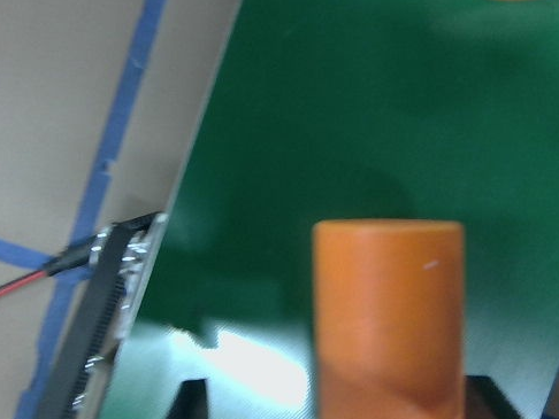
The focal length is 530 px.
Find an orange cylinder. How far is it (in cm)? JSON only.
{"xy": [387, 274], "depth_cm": 15.1}
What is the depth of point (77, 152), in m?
0.25
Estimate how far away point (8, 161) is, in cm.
25.3
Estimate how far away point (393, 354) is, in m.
0.15
